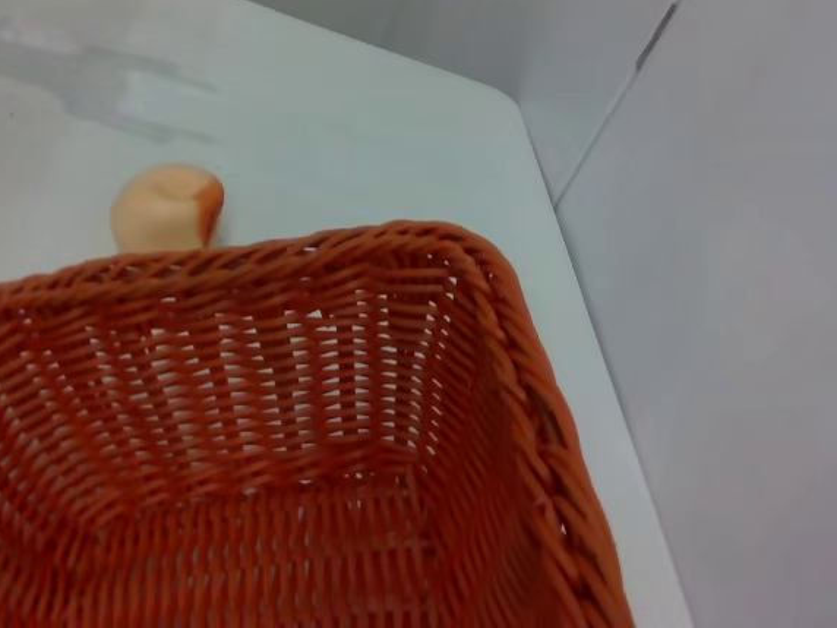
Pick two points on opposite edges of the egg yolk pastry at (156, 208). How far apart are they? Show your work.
True size ≈ 5.1 cm
Edge pixels: (111, 208), (221, 208)
Size in pixels = 221 - 111 = 110 px
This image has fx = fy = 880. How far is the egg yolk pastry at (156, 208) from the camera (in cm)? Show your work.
Distance from the camera = focal length · true size / size in pixels = 880 · 5.1 / 110 = 40.8 cm
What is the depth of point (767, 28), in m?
0.450
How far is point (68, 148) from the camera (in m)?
0.490
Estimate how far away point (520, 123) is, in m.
0.749
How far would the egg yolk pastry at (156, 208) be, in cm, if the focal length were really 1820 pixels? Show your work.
Distance from the camera = focal length · true size / size in pixels = 1820 · 5.1 / 110 = 84.4 cm
